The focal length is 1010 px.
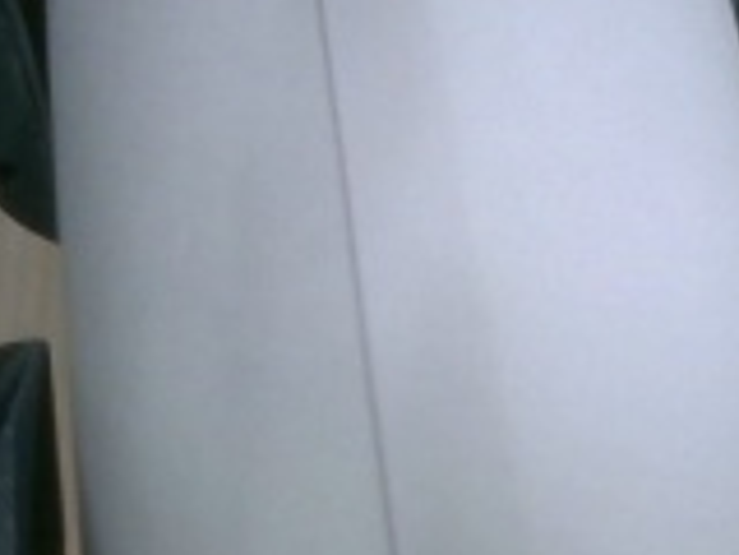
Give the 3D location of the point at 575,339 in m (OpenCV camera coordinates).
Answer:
(0.013, 0.004, 0.065)

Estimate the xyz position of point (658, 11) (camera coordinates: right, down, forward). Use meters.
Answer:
(0.022, -0.020, 0.079)

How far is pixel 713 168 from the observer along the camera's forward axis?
0.075 metres

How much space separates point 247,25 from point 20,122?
1.84 inches

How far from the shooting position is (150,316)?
68mm

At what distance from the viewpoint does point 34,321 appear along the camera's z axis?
0.162 metres

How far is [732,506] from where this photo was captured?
6.4 centimetres

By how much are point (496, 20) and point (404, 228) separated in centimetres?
1.8

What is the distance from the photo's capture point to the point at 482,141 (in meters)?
0.069

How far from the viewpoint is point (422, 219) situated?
67 millimetres

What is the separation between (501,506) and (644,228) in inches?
0.88

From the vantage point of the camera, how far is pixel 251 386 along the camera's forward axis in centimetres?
6.4

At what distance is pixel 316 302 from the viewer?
0.065 metres

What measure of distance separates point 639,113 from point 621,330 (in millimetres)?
17

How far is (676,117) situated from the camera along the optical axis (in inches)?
2.96

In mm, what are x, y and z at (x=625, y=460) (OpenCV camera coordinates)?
(16, 11, 63)
